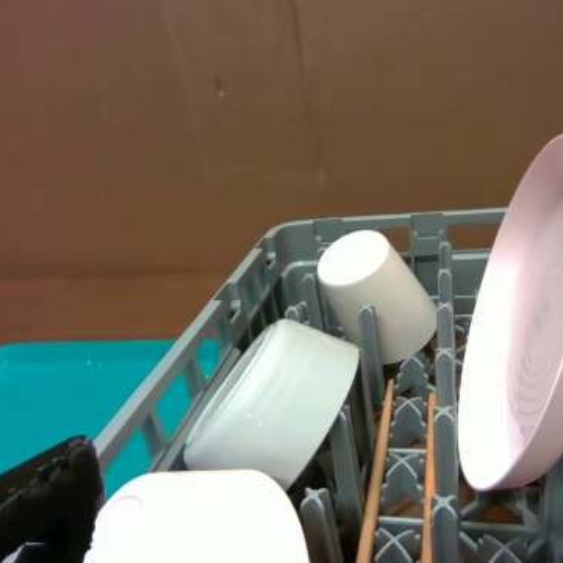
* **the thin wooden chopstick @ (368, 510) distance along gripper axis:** 0.13 metres
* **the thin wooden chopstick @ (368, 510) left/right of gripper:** Right
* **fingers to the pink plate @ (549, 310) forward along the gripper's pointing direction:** 0.17 metres
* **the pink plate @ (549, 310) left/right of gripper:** Right
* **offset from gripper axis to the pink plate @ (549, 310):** Right 0.11 metres / down 0.06 metres
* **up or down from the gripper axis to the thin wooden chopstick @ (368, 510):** Down
